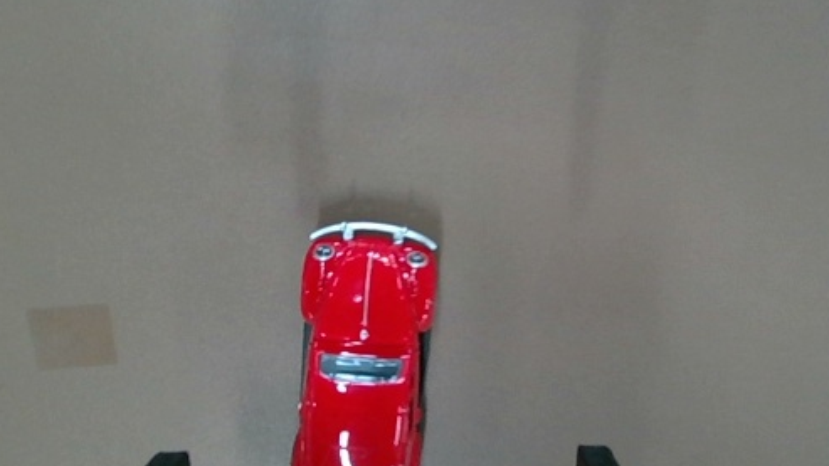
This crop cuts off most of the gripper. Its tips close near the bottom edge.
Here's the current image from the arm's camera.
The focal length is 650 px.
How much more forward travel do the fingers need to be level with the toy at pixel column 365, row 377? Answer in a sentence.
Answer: For the fingertips to be even with the toy at pixel column 365, row 377, the arm must advance 1.8 in.
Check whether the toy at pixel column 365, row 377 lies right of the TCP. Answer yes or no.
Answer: no
